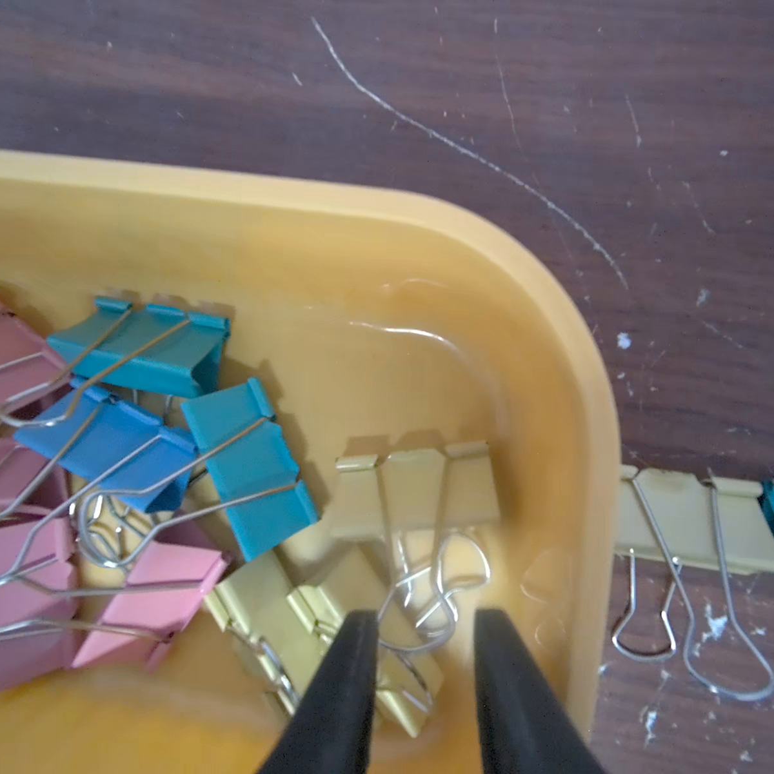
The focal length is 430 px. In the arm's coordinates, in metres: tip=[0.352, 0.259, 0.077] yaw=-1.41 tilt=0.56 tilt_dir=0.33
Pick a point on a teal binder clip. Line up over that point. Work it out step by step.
Teal binder clip: at (169, 340)
Going straight down, the gripper lands at: (421, 565)
Error right in the image ≈ -0.089 m
Error up in the image ≈ 0.071 m
Image right, in the arm's axes = (cos(yaw), sin(yaw)) = (cos(-1.41), sin(-1.41)) = (0.160, -0.987)
Image up, in the arm's axes = (-sin(yaw), cos(yaw)) = (0.987, 0.160)
Move = error right * image right + error up * image up = -0.089 * (0.160, -0.987) + 0.071 * (0.987, 0.160) = (0.056, 0.099) m
Goal = tip + move = (0.352, 0.259) + (0.056, 0.099) = (0.408, 0.358) m
Length of the move = sqrt(0.056^2 + 0.099^2) = 0.114 m
Lined up before moving (within 0.02 m)? 0.114 >= 0.02, so no
